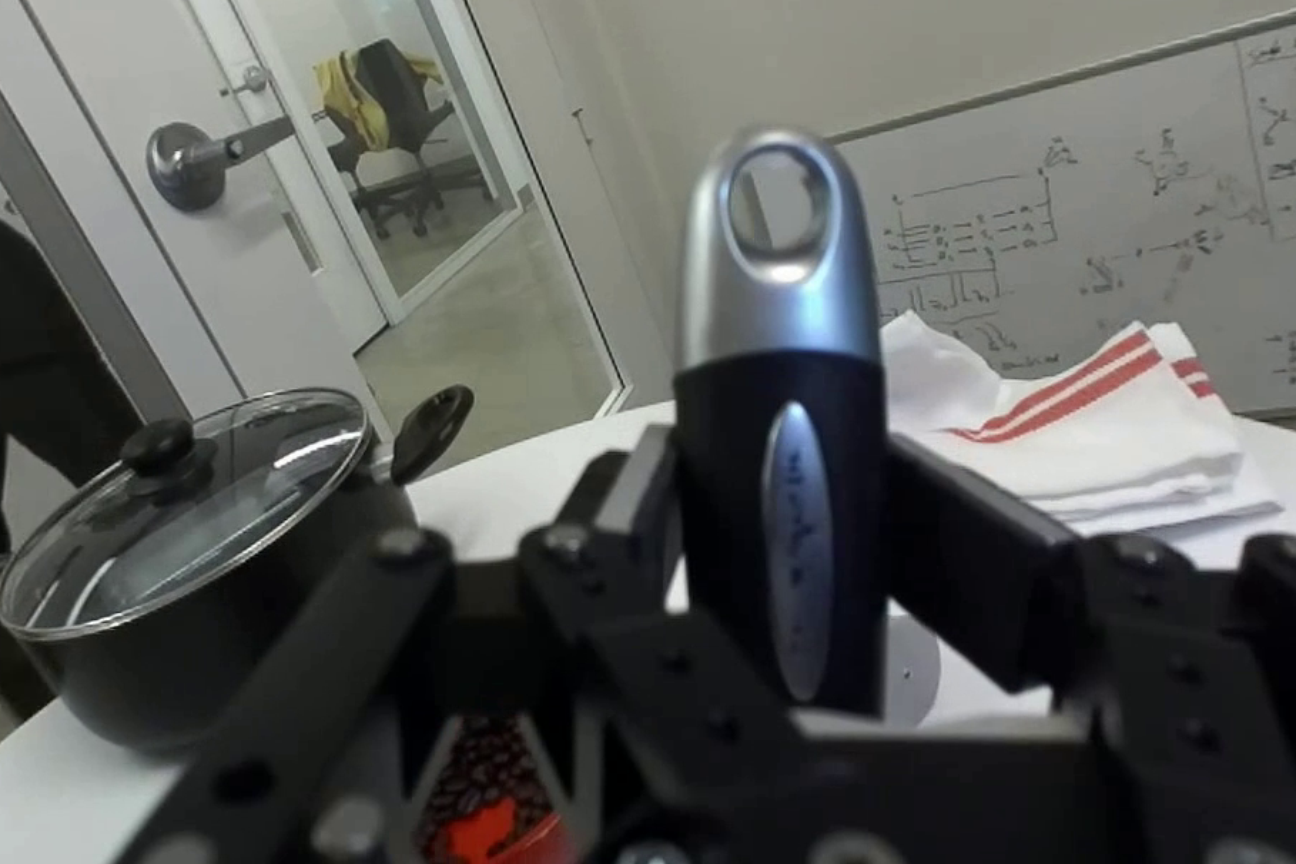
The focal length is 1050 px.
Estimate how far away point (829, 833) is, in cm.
7.4
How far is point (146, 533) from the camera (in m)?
0.67
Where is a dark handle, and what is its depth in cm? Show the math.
Pixel: (435, 422)
Edges: (389, 474), (467, 388)
Apparent span = √((467 - 389)² + (474 - 388)²) = 116 px
Real span ≈ 7.2 cm
Depth = focal length · real span / apparent span = 1050 · 7.2 / 116 = 65.2 cm
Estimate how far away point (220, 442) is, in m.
0.75
